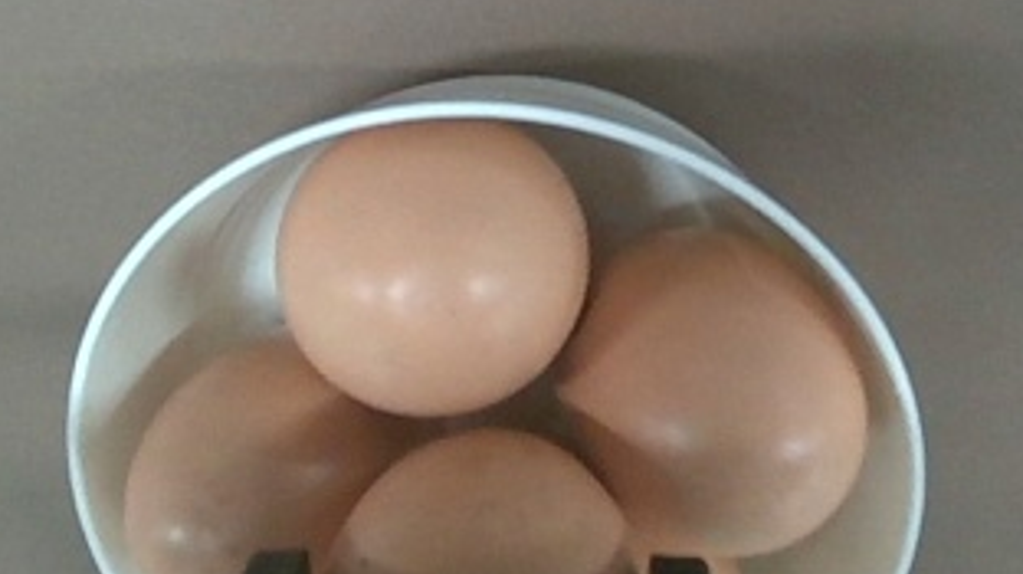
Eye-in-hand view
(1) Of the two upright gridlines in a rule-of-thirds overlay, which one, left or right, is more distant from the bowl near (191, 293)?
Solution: right
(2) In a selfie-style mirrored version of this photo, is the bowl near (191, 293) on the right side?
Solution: yes
